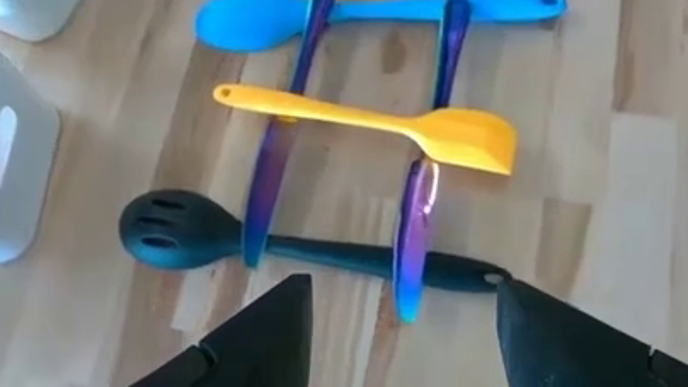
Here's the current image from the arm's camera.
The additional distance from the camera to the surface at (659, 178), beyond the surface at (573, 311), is 27.5 cm.
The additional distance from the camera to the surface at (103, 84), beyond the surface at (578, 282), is 8.0 cm.
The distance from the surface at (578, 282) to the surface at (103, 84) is 37.0 cm.
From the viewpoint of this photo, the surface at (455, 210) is 36.8 cm away.
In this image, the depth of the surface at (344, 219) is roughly 37.4 cm.
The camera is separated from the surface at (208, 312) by 36.3 cm.
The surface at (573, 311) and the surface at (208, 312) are 31.0 cm apart.
